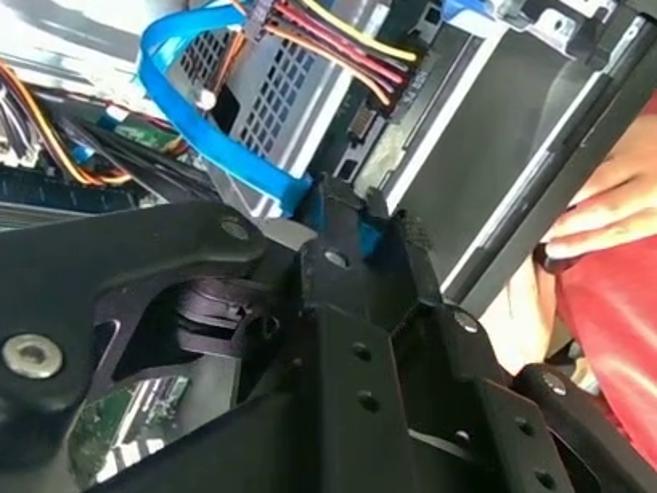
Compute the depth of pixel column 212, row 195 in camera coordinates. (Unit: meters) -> 0.289 m
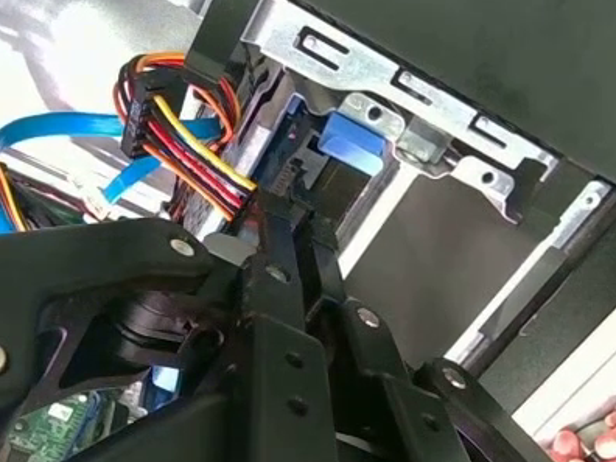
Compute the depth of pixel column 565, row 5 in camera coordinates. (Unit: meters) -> 0.138 m
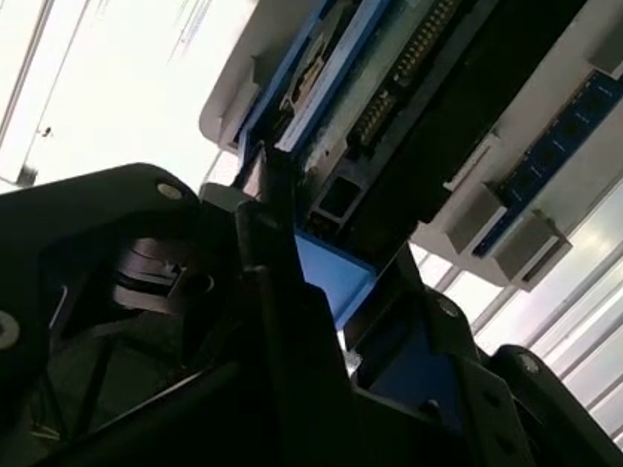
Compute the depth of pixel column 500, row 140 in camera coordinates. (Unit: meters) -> 0.299 m
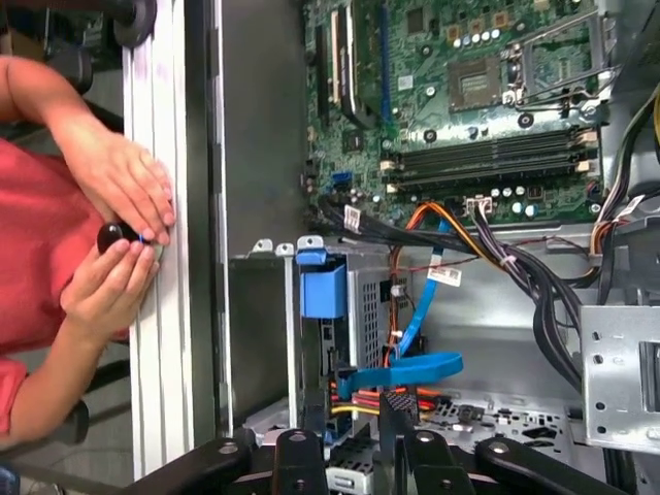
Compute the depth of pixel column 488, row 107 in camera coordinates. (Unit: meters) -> 0.333 m
